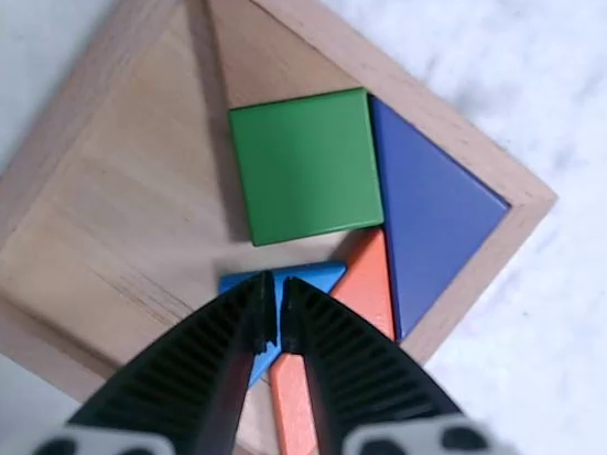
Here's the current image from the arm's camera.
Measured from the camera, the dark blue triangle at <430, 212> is 0.130m away.
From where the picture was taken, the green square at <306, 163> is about 0.124m away.
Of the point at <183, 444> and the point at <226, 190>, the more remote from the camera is the point at <226, 190>.
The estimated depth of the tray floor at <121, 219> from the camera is 0.131m.
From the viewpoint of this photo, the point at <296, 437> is 0.142m away.
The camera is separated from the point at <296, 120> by 0.122m.
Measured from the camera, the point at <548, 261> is 0.145m away.
